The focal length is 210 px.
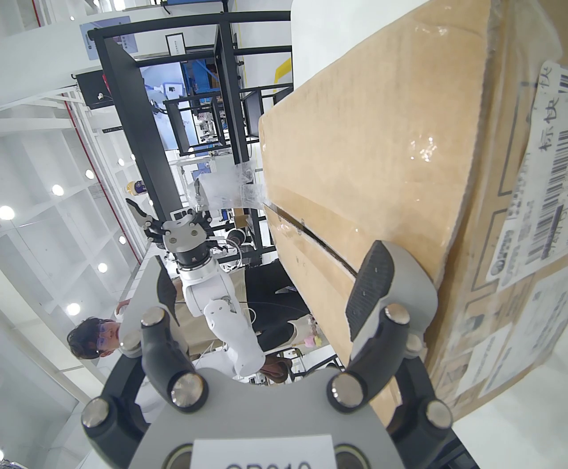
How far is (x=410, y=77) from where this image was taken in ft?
0.222

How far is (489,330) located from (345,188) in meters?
0.101

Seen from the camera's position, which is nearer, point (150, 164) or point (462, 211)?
point (462, 211)

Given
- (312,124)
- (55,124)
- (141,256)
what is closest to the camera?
(312,124)

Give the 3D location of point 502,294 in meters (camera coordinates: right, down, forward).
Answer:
(0.099, 0.027, 0.089)

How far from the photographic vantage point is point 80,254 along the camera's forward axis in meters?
3.654

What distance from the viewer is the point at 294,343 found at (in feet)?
4.507

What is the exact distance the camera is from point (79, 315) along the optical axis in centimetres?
334.9

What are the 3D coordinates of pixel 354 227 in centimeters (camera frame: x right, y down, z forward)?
(4.4, -0.3, 12.5)

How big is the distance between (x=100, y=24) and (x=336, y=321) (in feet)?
14.508

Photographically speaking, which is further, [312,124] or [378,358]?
[312,124]

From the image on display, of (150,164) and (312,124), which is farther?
(150,164)

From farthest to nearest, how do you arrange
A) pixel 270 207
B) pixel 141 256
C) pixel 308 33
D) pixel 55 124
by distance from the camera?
pixel 141 256 → pixel 55 124 → pixel 308 33 → pixel 270 207

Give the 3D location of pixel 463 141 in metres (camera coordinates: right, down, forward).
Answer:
(0.055, -0.028, 0.060)

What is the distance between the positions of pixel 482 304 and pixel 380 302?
52 mm

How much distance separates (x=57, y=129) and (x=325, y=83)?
540.5cm

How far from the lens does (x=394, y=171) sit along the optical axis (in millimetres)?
85

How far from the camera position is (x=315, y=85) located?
12.8cm

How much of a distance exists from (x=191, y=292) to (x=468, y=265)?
44.9cm

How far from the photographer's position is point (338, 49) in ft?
1.130

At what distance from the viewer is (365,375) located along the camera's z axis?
0.203ft

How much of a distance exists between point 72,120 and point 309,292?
5.566m

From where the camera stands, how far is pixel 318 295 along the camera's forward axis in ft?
0.718
